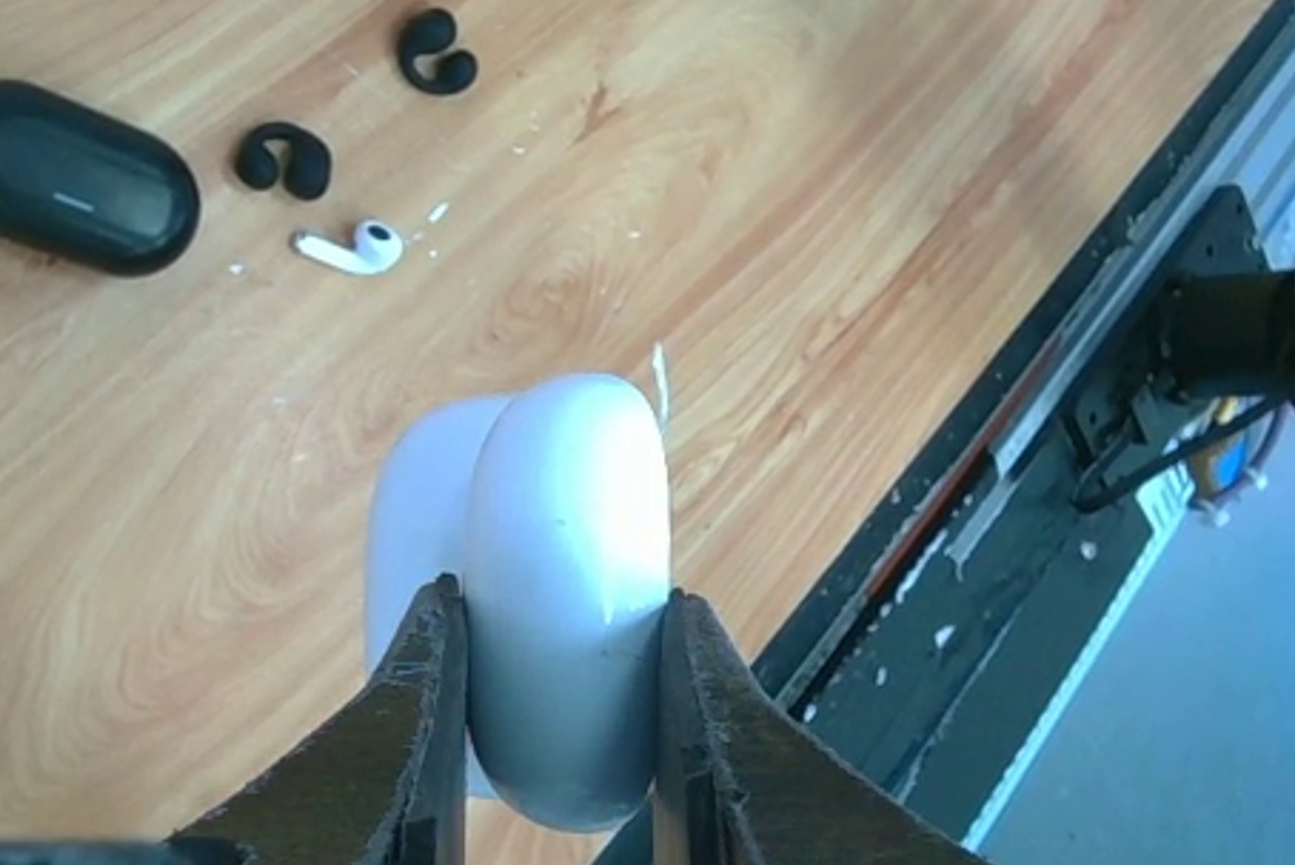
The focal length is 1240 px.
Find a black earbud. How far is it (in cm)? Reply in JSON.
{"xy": [306, 172], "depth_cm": 35.8}
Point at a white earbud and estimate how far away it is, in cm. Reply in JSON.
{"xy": [372, 255], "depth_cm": 37.2}
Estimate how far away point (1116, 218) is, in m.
0.628
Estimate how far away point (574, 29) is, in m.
0.423
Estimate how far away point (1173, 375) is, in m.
0.625
